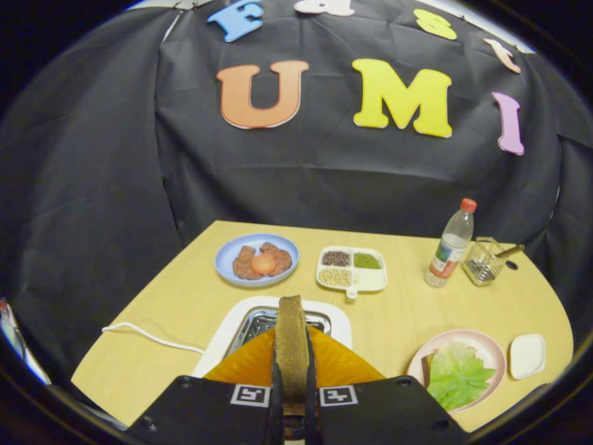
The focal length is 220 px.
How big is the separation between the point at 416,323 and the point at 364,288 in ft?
0.47

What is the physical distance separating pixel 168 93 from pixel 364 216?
3.032ft

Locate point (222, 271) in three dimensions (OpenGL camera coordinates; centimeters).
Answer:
(-16.8, -12.6, -46.4)

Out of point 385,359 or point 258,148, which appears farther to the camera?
point 258,148

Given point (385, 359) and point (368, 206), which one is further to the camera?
point (368, 206)

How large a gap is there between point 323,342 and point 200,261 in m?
0.48

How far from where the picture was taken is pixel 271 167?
2.420 ft

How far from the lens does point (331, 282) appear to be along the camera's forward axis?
0.45 meters

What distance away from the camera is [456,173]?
2.064 feet

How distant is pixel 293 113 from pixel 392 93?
0.36 metres

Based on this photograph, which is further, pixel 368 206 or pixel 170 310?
pixel 368 206

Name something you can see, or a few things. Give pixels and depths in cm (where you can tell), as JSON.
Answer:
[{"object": "white cord", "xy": [145, 334]}, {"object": "wire holder", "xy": [483, 262]}, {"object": "white toaster", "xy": [225, 334]}, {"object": "small white dish", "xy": [527, 355]}, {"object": "pink plate", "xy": [490, 347]}, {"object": "plastic bottle", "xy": [451, 245], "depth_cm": 36.8}]

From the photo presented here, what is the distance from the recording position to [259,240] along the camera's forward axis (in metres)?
0.60

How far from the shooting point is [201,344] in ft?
0.94

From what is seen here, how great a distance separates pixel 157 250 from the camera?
2.363ft

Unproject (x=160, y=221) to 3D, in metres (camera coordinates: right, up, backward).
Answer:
(-0.520, 0.011, -0.727)

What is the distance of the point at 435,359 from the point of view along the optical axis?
0.731 ft

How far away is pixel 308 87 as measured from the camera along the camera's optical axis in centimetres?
60.9
